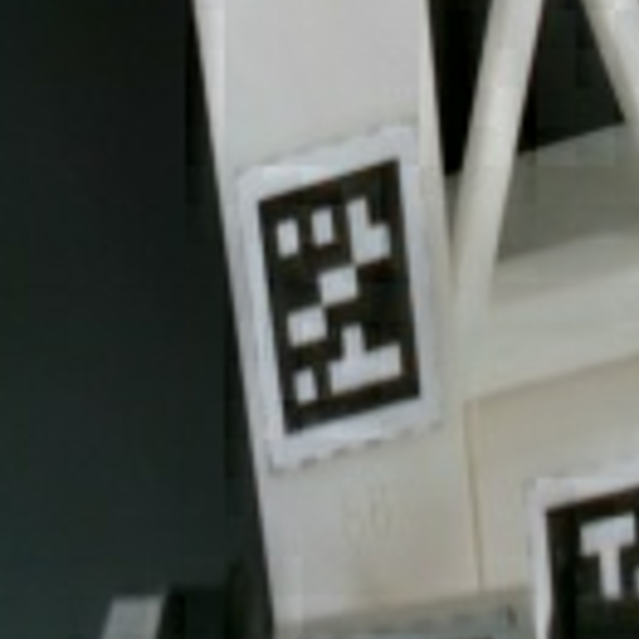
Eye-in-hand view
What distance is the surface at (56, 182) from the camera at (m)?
Approximately 0.207 m.
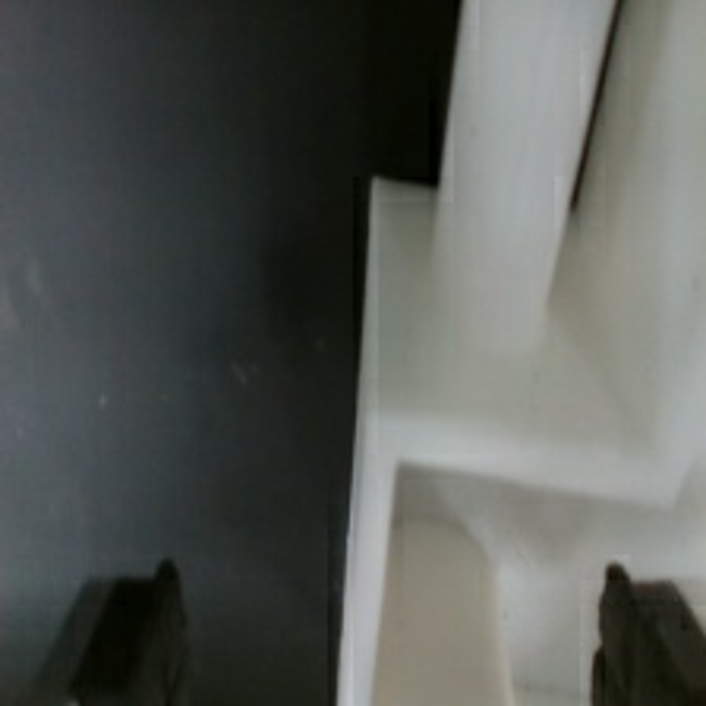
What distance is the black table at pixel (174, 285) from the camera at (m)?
Approximately 0.086 m.
